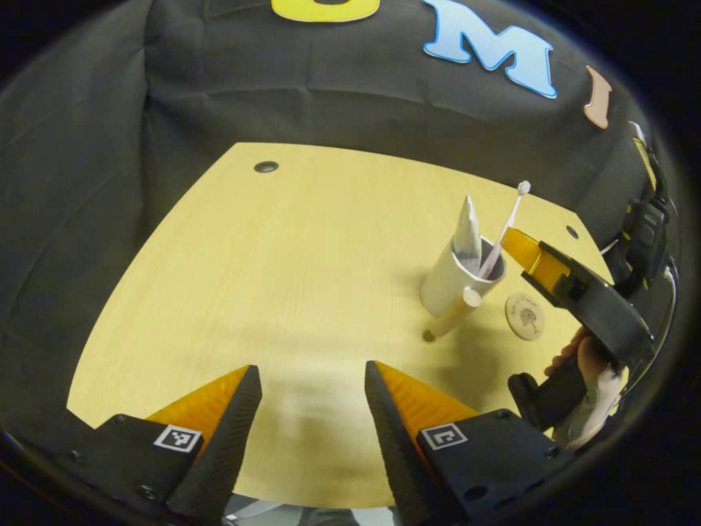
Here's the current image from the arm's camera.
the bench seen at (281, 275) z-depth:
38.2 cm
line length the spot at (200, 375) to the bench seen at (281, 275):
20.9 cm
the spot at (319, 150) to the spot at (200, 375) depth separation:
38.1 cm
